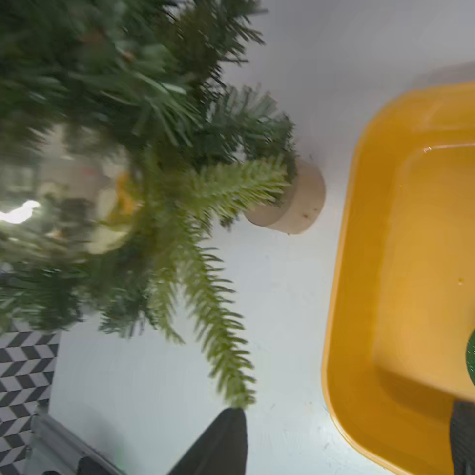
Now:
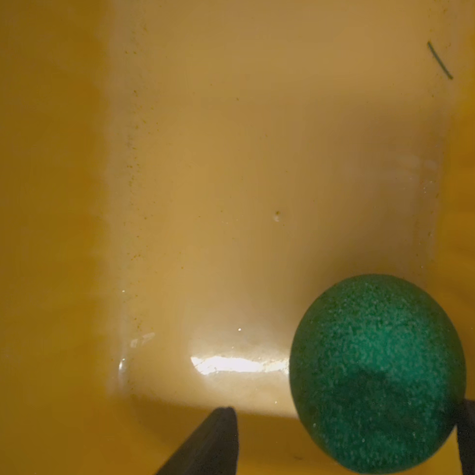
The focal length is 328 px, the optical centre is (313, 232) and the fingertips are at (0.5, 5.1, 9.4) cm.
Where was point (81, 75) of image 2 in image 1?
[379, 218]
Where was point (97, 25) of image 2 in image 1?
[386, 197]
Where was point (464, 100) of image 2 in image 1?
out of view
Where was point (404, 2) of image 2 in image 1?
out of view
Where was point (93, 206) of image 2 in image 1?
[375, 270]
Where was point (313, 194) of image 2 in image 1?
out of view
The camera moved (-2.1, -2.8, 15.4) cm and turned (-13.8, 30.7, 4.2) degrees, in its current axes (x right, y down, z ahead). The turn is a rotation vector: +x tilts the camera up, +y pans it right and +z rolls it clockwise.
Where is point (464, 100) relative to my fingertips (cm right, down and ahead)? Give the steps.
In image 1: out of view, so can't triangulate
Estimated depth ≈ 13.0 cm
Right of the camera ≈ 6.0 cm
Down from the camera ≈ -4.9 cm
Offset = (right, down, depth) − fingertips = (6.0, -4.9, 13.0) − (0.5, 5.1, 9.4) = (5.5, -10.0, 3.6) cm
Between the fingers? no
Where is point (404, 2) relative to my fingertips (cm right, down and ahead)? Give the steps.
In image 1: out of view, so can't triangulate
Estimated depth ≈ 13.2 cm
Right of the camera ≈ 3.7 cm
Down from the camera ≈ -8.7 cm
Offset = (right, down, depth) − fingertips = (3.7, -8.7, 13.2) − (0.5, 5.1, 9.4) = (3.2, -13.8, 3.8) cm
Between the fingers? no
